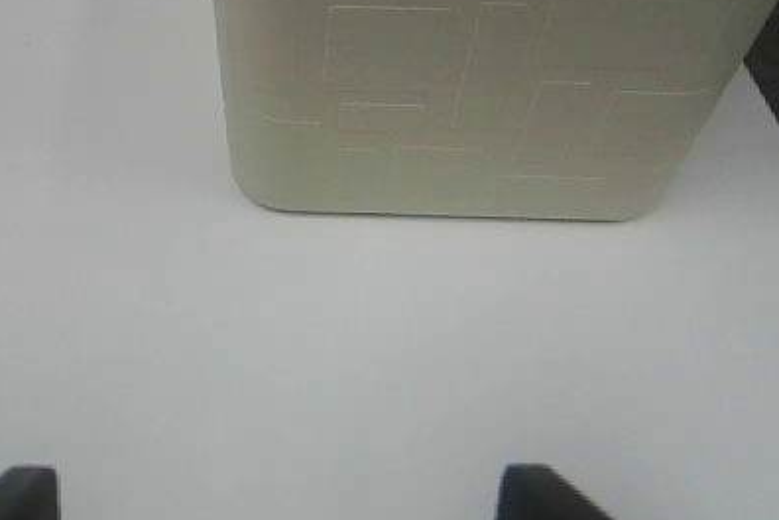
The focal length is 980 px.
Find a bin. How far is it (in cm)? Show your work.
Position in the image: (469, 30)
Opposite edges: (219, 32), (756, 32)
Size in the image = 756 − 219 = 537 px
True size ≈ 21.7 cm
Distance = focal length × true size / size in the image = 980 × 21.7 / 537 = 39.6 cm
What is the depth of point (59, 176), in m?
0.503
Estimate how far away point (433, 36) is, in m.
0.394
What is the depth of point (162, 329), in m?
0.444
